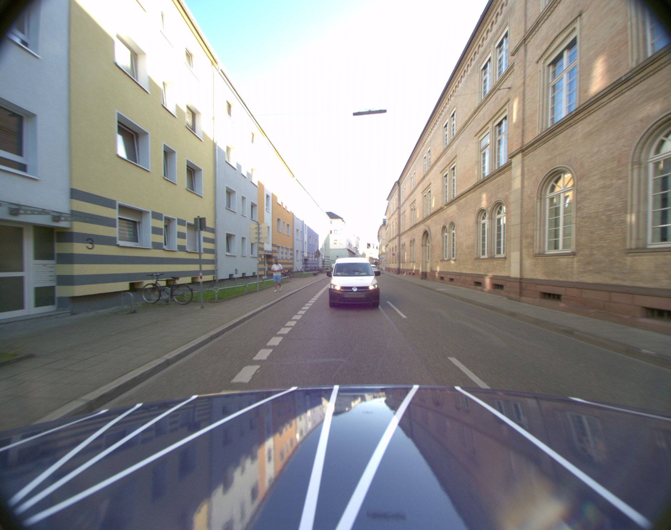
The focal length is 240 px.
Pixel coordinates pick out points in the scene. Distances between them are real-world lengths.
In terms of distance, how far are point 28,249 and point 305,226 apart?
30651mm

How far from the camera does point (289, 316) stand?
7.57 m

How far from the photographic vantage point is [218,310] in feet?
26.1

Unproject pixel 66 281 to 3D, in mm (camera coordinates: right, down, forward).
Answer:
(-6819, 355, 5953)

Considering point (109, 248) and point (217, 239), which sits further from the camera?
point (217, 239)

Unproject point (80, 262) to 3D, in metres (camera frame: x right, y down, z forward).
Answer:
(-6.75, -0.13, 6.19)

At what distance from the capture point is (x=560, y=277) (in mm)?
7491

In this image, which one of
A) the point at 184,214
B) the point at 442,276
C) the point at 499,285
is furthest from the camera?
the point at 442,276

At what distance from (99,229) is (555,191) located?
1445cm

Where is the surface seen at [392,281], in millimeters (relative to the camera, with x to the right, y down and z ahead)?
(5312, 1327, 22482)

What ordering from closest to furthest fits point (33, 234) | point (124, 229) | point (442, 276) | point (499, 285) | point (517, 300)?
point (33, 234), point (124, 229), point (517, 300), point (499, 285), point (442, 276)

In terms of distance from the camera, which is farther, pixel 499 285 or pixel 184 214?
pixel 499 285

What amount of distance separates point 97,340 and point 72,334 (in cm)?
99

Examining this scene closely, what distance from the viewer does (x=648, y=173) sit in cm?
540

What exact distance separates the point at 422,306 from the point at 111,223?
427 inches

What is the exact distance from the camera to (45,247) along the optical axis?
19.3 ft

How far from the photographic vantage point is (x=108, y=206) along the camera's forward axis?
6.95m

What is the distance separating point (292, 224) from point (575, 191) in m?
25.2

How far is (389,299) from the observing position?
11.1 m

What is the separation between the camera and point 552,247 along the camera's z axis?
325 inches

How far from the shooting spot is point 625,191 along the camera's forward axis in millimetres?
5684

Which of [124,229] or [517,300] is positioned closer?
[124,229]

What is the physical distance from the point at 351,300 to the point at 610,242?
271 inches
